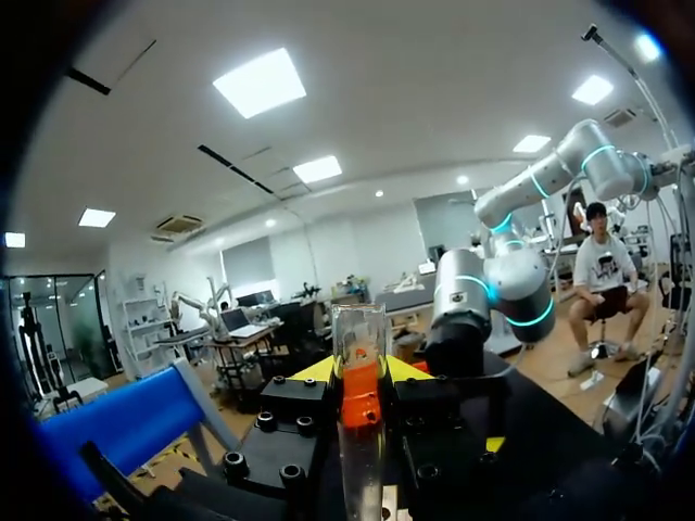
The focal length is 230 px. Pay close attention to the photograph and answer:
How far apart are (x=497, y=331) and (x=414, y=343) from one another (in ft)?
3.095

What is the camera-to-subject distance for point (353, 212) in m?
5.280

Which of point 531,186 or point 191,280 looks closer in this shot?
point 531,186

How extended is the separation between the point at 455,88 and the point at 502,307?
239.1 cm

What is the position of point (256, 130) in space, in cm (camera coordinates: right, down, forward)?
(-99.9, -138.0, 178.4)

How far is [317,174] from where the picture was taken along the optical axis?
10.141ft

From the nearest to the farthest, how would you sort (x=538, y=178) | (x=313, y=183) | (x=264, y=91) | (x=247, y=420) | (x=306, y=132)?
(x=538, y=178) → (x=264, y=91) → (x=247, y=420) → (x=306, y=132) → (x=313, y=183)

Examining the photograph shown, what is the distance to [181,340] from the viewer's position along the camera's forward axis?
215.4 cm

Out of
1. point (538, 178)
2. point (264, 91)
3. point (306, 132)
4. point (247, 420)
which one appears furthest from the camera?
point (306, 132)

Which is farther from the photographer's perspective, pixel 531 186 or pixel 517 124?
pixel 517 124

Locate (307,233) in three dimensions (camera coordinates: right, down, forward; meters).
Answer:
(-1.225, -0.911, 5.383)

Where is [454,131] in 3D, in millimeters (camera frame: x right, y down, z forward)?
(1276, -1879, 2488)

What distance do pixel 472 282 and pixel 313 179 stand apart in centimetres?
331.7

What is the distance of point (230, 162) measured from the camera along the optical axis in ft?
7.011

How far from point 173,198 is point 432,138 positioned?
143.60 inches

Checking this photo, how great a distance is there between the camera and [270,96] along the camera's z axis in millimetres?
1342

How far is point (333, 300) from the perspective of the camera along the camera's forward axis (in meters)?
4.034

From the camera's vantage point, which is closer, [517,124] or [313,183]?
[517,124]

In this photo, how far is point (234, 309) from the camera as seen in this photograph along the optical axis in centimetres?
213.2

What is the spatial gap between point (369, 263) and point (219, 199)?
344.8cm

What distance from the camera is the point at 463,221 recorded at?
5.181 m

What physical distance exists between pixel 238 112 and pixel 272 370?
2170mm

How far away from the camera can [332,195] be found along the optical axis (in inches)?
157.14
